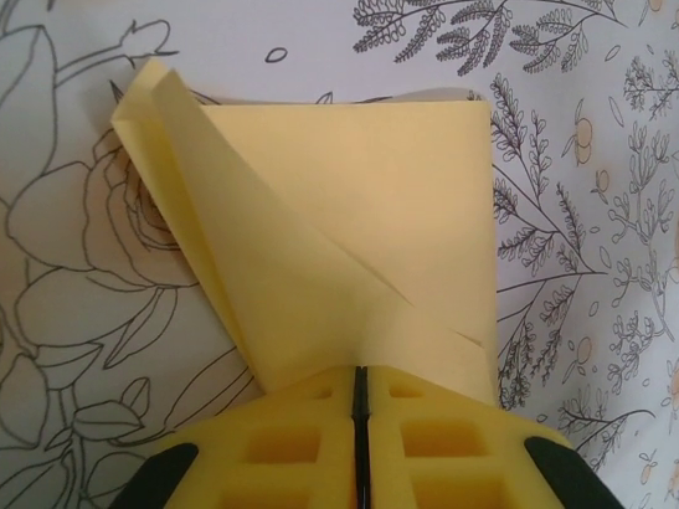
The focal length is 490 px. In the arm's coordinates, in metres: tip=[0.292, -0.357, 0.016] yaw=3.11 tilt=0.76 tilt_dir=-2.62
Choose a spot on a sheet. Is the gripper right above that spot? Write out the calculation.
Sheet: at (359, 224)
Going straight down, the gripper lands at: (351, 384)
Offset right in the picture ≈ 0.001 m
Offset up in the picture ≈ 0.032 m
Picture right, in the arm's axes = (cos(yaw), sin(yaw)) = (cos(3.11), sin(3.11)) = (-1.000, 0.032)
Picture up, in the arm's axes = (-sin(yaw), cos(yaw)) = (-0.032, -1.000)
Move = offset right × picture right + offset up × picture up = 0.001 × (-1.000, 0.032) + 0.032 × (-0.032, -1.000) = (-0.002, -0.032) m
New position = tip + move = (0.292, -0.357) + (-0.002, -0.032) = (0.290, -0.389) m
Length of the move = √((-0.002)² + (-0.032)²) = 0.032 m
Lined up (within 0.02 m)? 0.032 ≥ 0.02, so no
